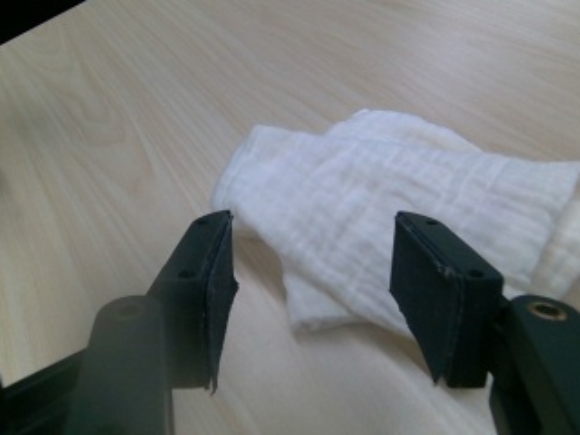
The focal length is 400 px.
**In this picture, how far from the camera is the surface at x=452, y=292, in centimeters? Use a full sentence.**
Looking through the camera, the surface at x=452, y=292 is about 7.2cm away.

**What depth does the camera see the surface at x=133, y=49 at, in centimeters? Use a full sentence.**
The depth of the surface at x=133, y=49 is 34.5cm.

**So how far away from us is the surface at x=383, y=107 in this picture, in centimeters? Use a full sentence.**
The surface at x=383, y=107 sits 25.6cm from the camera.

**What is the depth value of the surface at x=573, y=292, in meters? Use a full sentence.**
Relative to the camera, the surface at x=573, y=292 sits at a depth of 0.177m.

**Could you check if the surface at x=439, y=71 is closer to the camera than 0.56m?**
Yes.

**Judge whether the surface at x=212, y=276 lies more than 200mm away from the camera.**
No.

